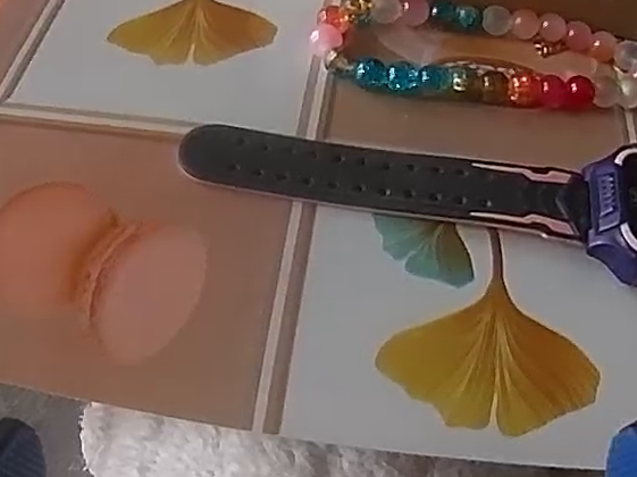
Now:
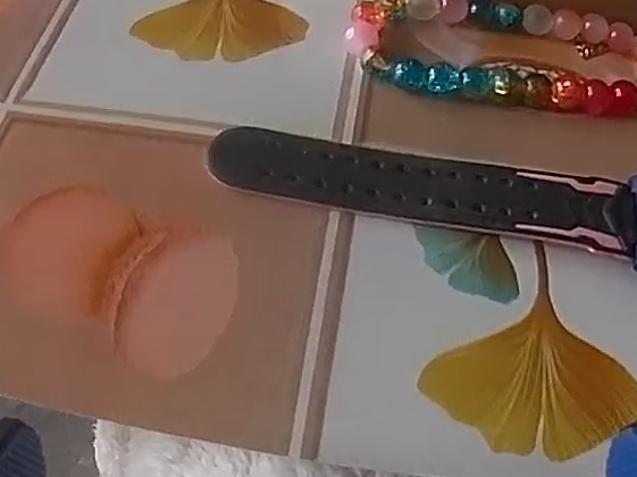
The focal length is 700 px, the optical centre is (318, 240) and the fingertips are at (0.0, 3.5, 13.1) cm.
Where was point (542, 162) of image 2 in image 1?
[497, 154]
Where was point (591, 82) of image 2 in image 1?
[547, 78]
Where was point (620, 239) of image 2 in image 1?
[573, 224]
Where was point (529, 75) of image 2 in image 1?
[487, 73]
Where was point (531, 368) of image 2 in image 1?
[486, 347]
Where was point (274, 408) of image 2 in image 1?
[238, 386]
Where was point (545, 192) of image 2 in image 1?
[500, 182]
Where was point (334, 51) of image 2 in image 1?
[300, 53]
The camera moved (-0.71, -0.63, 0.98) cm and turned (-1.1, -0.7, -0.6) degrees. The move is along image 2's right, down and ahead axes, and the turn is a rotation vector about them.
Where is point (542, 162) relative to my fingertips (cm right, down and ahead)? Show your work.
Match in image 1: (497, 154)
Lens distortion: too large to triangulate
Depth ~ 18.3 cm
Right of the camera ~ 6.1 cm
Down from the camera ~ -2.1 cm
Offset = (right, down, depth) - fingertips = (6.1, -2.1, 18.3) - (0.0, 3.5, 13.1) = (6.1, -5.6, 5.2) cm
Would the fingertips close on that exact spot? no
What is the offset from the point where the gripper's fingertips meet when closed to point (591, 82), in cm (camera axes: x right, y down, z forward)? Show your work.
Match in image 1: (547, 78)
Lens distortion: too large to triangulate
Depth ~ 18.9 cm
Right of the camera ~ 7.9 cm
Down from the camera ~ -4.6 cm
Offset = (right, down, depth) - fingertips = (7.9, -4.6, 18.9) - (0.0, 3.5, 13.1) = (7.9, -8.1, 5.8) cm
Would the fingertips close on that exact spot? no
